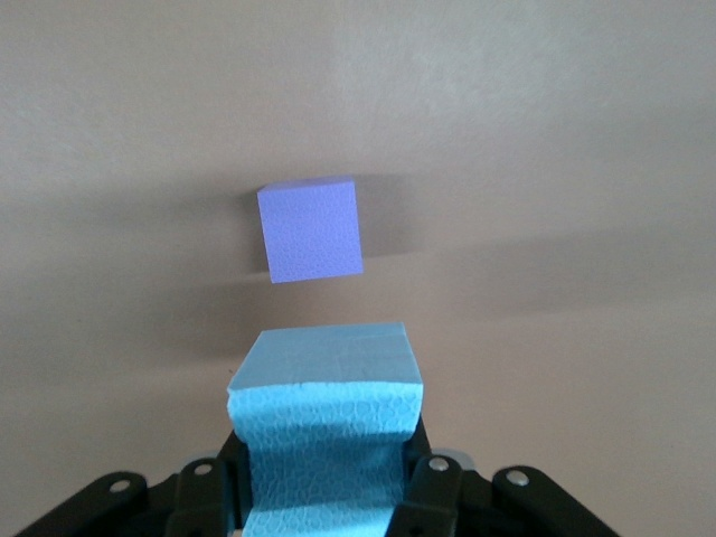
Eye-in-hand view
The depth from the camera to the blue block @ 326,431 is 14 centimetres.
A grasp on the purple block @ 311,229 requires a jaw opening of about 6 centimetres.
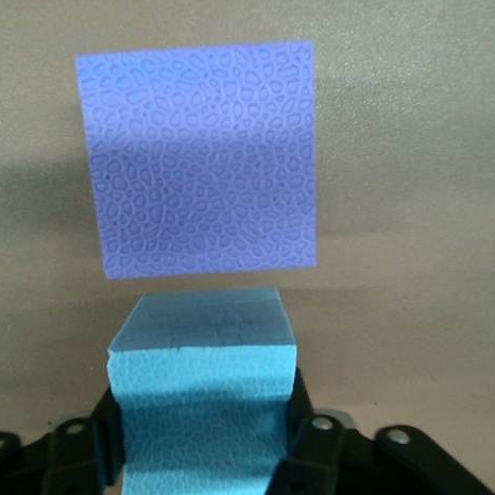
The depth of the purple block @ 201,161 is 10 centimetres.
